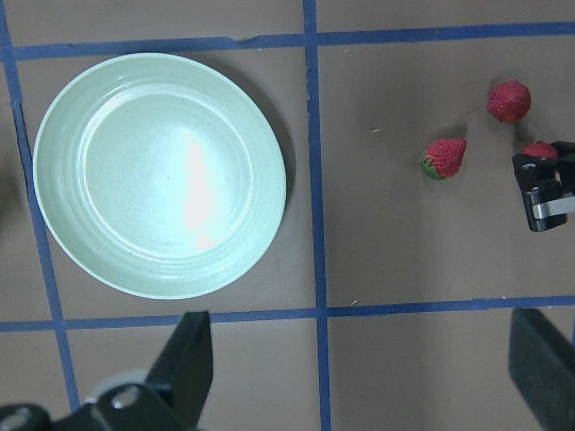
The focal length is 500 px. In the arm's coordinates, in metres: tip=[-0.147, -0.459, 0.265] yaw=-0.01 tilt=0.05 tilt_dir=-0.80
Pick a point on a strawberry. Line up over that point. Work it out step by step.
Strawberry: at (441, 161)
Going straight down, the gripper lands at: (332, 167)
Error right in the picture ~ 0.086 m
Error up in the picture ~ 0.009 m
Picture right, in the arm's axes = (cos(yaw), sin(yaw)) = (cos(-0.01), sin(-0.01)) = (1.000, -0.010)
Picture up, in the arm's axes = (-sin(yaw), cos(yaw)) = (0.010, 1.000)
Move = error right * picture right + error up * picture up = 0.086 * (1.000, -0.010) + 0.009 * (0.010, 1.000) = (0.086, 0.008) m
Goal = tip + move = (-0.147, -0.459) + (0.086, 0.008) = (-0.061, -0.451) m
Length of the move = sqrt(0.086**2 + 0.008**2) = 0.086 m
Lined up before moving (within 0.02 m)? 0.086 >= 0.02, so no
